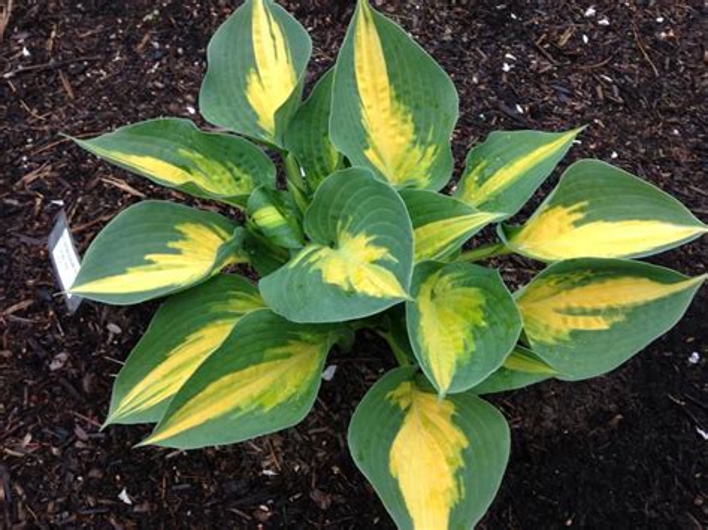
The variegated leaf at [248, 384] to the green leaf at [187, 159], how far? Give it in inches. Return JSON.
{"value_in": 6.7}
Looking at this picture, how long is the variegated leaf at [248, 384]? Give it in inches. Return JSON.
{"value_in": 5.5}
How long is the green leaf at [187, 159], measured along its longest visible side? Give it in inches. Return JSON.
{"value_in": 5.4}
